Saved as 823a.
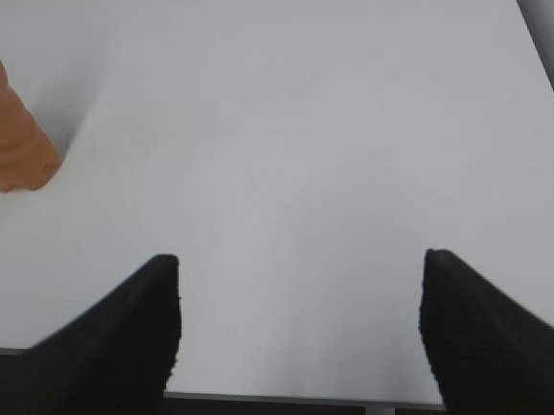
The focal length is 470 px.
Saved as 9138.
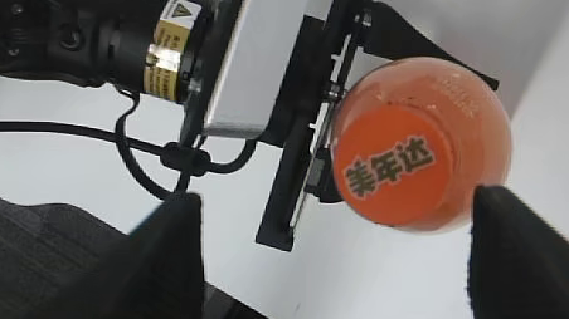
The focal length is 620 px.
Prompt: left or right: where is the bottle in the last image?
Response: Right

